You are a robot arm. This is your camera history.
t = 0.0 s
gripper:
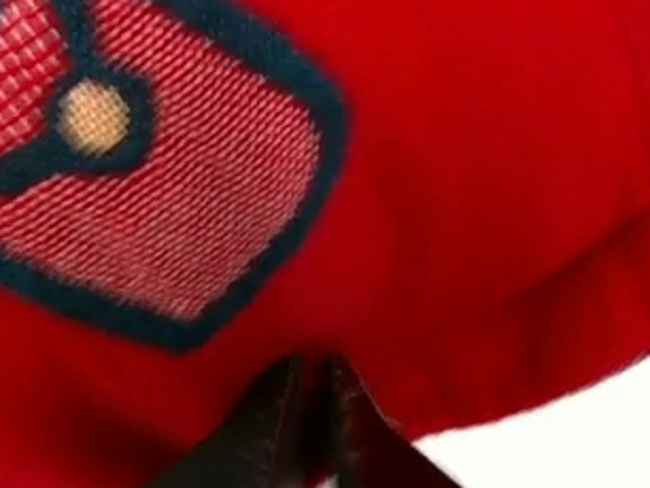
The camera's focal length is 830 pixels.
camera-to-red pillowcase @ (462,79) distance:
0.126 meters
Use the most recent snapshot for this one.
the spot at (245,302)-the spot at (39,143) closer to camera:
the spot at (39,143)
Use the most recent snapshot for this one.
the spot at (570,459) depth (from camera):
0.233 meters
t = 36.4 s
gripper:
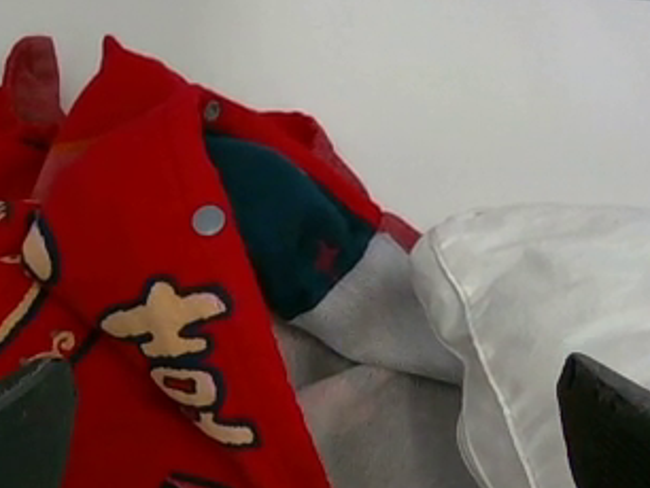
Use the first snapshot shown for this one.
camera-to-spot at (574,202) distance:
0.140 meters
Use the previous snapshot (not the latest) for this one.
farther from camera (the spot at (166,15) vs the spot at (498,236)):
the spot at (498,236)
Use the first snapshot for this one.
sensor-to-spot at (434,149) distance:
0.129 meters
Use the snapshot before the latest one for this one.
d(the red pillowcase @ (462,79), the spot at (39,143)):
0.062 meters
